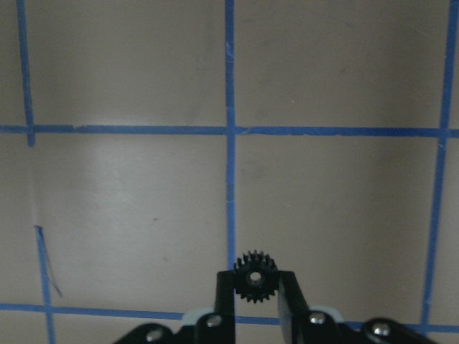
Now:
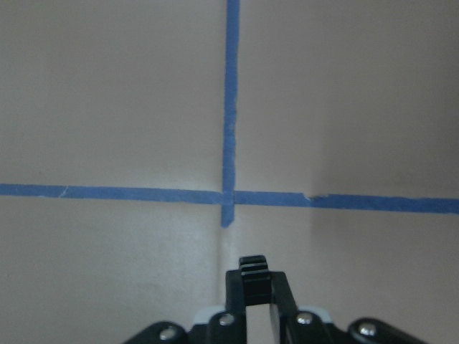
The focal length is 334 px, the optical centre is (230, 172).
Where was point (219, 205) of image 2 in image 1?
[25, 133]
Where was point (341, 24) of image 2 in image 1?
[85, 19]
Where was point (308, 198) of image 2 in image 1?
[75, 128]
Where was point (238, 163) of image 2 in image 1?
[33, 108]
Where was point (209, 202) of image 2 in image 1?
[19, 132]
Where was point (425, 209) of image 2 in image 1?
[137, 132]
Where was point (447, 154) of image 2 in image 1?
[146, 100]
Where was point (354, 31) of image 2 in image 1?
[93, 24]
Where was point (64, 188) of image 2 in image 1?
out of view
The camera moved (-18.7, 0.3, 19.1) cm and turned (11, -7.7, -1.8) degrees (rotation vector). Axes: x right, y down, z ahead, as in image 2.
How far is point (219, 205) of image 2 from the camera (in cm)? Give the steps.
Match in image 1: (25, 133)
Lens distortion: small
Without the rotation = (25, 133) rotated by (-11, 7.7, 1.8) degrees = (84, 193)
Shift in x = 84 - 219 = -135 px
Pixels from centre = 84 - 230 = -146 px
Depth = (focal length · move right - pixels from centre · move ahead) / shift = (334 · (-18.7) - (-146) · 19.1) / (-135) = (-6245.8 - (-2788.6)) / (-135) = -3457.2 / (-135) = 25.6 cm
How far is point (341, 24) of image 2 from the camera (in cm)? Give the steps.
Match in image 1: (85, 19)
Lens distortion: small
Without the rotation = (85, 19) rotated by (-11, 7.7, 1.8) degrees = (146, 93)
Shift in x = 146 - 341 = -195 px
Pixels from centre = 146 - 230 = -84 px
Depth = (focal length · move right - pixels from centre · move ahead) / shift = (334 · (-18.7) - (-84) · 19.1) / (-195) = (-6245.8 - (-1604.4)) / (-195) = -4641.4 / (-195) = 23.8 cm
